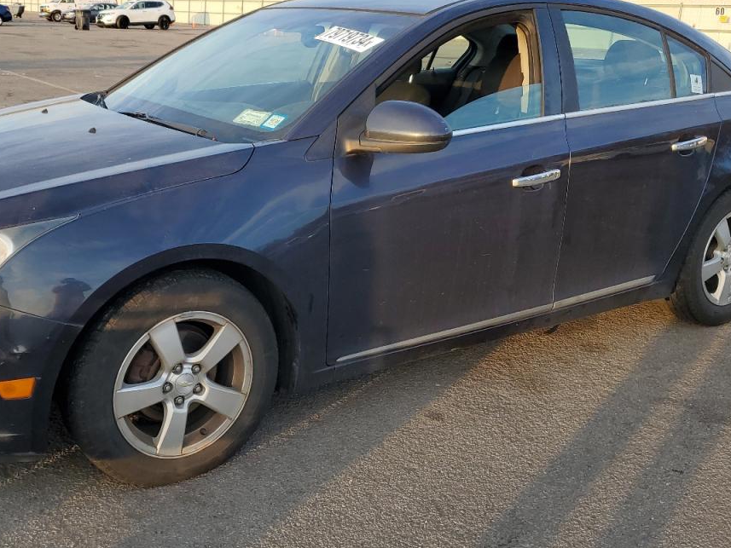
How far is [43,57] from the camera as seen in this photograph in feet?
71.9

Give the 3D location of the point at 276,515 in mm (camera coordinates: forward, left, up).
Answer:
(2717, 288, -777)

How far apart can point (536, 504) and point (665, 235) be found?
173cm

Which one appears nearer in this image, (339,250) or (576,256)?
(339,250)

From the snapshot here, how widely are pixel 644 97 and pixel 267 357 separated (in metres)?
2.26

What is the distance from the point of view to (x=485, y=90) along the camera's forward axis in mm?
3579

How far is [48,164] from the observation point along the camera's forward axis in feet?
8.99

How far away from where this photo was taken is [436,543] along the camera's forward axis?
2630mm

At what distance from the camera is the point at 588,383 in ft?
12.5

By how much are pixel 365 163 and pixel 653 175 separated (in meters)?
1.58

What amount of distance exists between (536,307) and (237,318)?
4.78 feet

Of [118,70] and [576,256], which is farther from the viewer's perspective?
[118,70]

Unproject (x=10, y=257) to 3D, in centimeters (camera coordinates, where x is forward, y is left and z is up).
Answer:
(235, 103, 5)

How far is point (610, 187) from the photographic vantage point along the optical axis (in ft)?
12.2

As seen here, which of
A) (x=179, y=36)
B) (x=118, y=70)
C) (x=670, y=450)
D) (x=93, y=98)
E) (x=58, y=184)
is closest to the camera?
(x=58, y=184)

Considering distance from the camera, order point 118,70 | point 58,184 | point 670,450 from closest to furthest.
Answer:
point 58,184
point 670,450
point 118,70

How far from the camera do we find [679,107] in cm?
406

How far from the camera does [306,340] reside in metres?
2.99

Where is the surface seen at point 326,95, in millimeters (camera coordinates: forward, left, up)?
(3048, 144, 660)

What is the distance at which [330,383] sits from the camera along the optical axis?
10.4 ft

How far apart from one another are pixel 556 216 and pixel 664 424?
936 mm

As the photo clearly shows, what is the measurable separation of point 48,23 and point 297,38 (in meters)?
53.6
